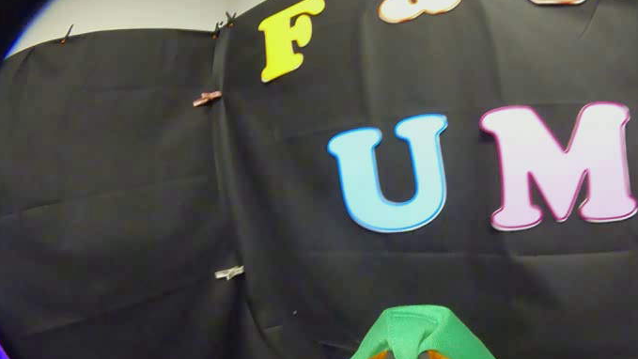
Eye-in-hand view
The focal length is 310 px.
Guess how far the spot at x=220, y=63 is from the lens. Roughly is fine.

About 124 centimeters

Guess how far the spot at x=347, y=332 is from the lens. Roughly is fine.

About 88 centimeters

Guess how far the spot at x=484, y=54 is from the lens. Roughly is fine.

About 63 centimeters

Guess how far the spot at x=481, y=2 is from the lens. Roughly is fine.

About 62 centimeters

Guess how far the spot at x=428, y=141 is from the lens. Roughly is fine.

About 71 centimeters

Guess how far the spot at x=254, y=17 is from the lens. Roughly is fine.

About 114 centimeters

